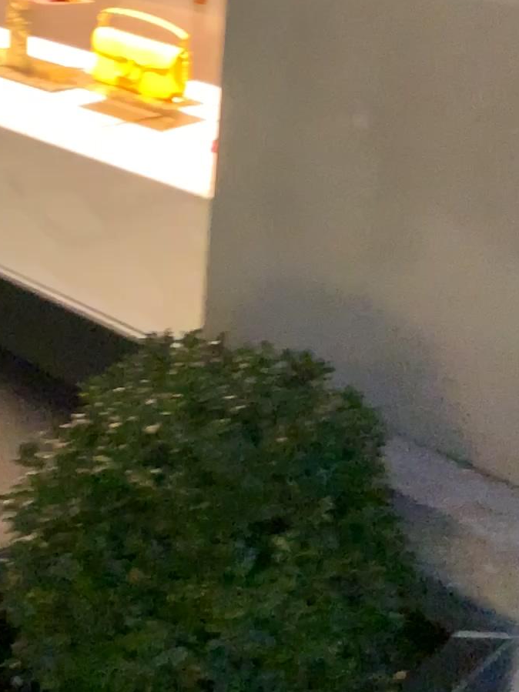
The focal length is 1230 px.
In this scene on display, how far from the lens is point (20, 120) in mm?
2847

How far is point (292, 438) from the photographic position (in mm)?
1114

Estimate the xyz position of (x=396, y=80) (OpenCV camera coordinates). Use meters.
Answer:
(0.15, -0.28, 1.31)

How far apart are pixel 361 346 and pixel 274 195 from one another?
8.1 inches

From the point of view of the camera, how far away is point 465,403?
4.54 ft

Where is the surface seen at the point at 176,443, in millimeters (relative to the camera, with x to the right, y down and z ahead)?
(-74, 87, 1102)

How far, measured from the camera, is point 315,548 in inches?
43.8

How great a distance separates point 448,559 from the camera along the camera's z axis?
1328 millimetres

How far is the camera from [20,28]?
3473mm

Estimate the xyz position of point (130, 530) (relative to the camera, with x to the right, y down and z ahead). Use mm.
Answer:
(-116, 165, 1106)

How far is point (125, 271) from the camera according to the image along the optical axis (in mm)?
2634

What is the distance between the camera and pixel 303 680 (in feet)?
3.71

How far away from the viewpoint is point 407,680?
1.19 m
